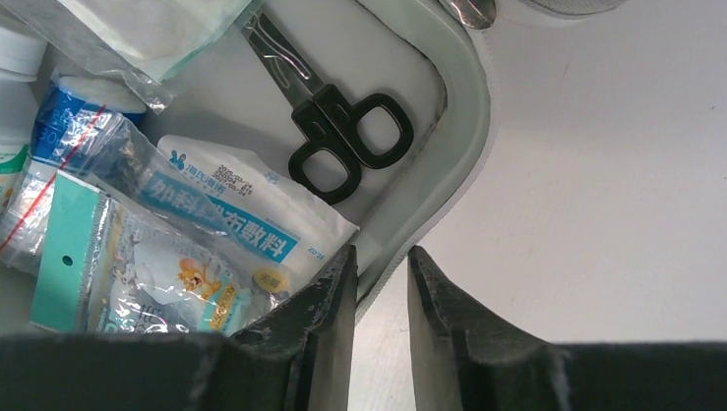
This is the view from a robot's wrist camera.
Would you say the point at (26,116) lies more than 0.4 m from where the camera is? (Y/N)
N
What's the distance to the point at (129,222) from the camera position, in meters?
Roughly 0.176 m.
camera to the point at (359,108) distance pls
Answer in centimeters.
Close to 19.6 cm.
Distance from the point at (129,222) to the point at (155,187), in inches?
Approximately 0.8 in.
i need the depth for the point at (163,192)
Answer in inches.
Its depth is about 7.4 in.
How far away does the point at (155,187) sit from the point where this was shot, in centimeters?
Its depth is about 18.9 cm.
